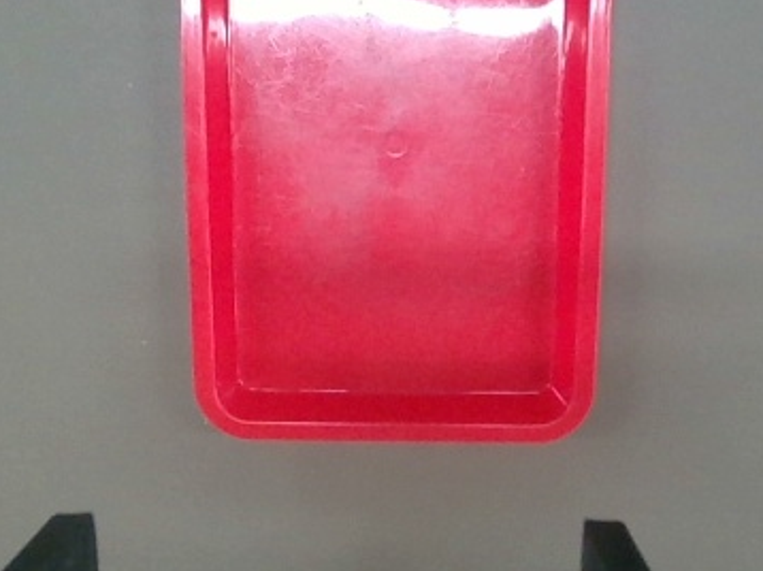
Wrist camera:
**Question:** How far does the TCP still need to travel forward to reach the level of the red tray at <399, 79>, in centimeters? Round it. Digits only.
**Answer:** 39

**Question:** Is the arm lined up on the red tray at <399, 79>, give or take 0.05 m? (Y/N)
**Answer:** N

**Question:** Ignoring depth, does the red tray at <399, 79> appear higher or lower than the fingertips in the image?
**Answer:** higher

